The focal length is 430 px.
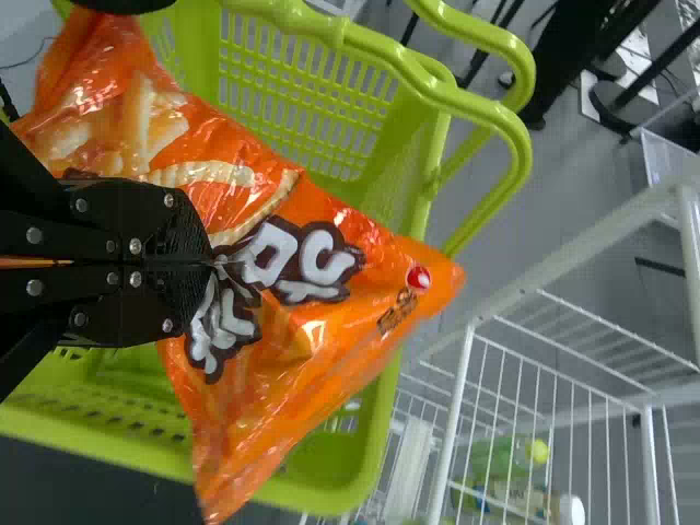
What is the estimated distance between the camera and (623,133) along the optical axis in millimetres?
2167

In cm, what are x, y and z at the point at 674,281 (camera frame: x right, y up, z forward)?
(127.5, -8.7, 170.4)

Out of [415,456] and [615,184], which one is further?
[615,184]

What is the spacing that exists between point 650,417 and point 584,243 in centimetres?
32.6

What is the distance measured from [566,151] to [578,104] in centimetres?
41.2

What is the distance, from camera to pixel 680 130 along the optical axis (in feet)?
7.677

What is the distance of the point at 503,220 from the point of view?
1.612m

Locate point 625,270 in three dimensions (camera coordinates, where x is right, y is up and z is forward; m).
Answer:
(1.052, -0.042, 1.666)

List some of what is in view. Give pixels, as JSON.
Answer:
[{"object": "green basket", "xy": [328, 498]}, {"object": "orange snack bag", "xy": [328, 301]}]

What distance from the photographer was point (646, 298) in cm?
162.4

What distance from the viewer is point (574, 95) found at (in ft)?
7.212

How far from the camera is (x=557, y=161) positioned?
1888 mm

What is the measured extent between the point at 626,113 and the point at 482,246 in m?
1.353

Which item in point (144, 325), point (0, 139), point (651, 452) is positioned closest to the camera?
point (0, 139)

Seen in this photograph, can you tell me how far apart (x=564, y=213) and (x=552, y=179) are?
0.173 meters

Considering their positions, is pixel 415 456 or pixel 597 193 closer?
pixel 415 456

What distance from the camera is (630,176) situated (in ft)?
6.577

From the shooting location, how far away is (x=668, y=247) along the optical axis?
1.788 meters
